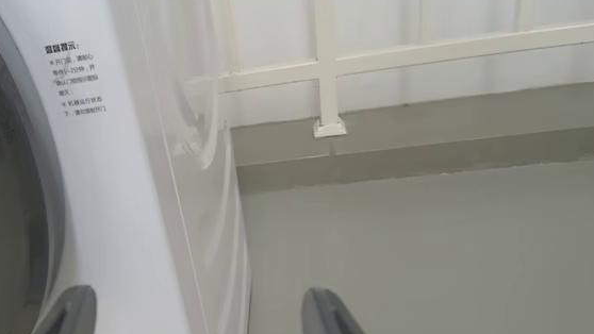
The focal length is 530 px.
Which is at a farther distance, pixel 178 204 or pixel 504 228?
pixel 504 228

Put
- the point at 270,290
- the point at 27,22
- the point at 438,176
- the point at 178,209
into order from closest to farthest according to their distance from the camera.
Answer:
1. the point at 27,22
2. the point at 178,209
3. the point at 270,290
4. the point at 438,176

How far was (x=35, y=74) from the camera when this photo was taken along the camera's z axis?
0.330 metres

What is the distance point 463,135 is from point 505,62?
10.49 inches

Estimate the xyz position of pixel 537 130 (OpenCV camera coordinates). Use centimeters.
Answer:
(49.8, -6.9, 126.0)

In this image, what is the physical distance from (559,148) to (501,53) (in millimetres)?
283

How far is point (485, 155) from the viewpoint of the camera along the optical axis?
1.275 metres

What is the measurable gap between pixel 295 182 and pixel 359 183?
149 millimetres

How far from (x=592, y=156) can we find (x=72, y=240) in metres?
1.198

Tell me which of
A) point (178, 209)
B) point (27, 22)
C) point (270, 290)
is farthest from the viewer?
point (270, 290)

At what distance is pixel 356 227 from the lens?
1.112 metres

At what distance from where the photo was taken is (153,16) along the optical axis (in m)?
0.402

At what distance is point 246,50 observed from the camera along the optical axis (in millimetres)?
1358

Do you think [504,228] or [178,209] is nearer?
[178,209]

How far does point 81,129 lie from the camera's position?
1.139ft

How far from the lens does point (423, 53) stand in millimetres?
1362

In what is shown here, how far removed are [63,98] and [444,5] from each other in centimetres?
115.0

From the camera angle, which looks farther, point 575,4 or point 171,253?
point 575,4

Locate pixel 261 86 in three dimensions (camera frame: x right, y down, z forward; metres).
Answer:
(-0.096, -0.198, 1.363)

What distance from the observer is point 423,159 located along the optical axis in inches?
50.36

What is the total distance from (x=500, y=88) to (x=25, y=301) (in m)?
1.322

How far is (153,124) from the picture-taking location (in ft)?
1.246

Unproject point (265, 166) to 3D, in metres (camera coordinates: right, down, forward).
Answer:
(-0.079, -0.001, 1.272)
